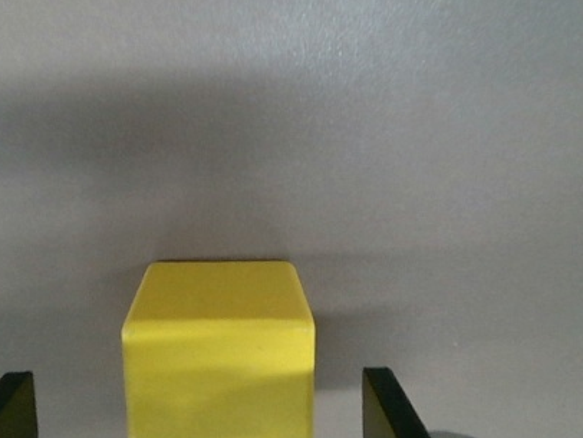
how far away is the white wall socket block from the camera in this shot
not in this picture
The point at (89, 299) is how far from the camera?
about 18.5 cm
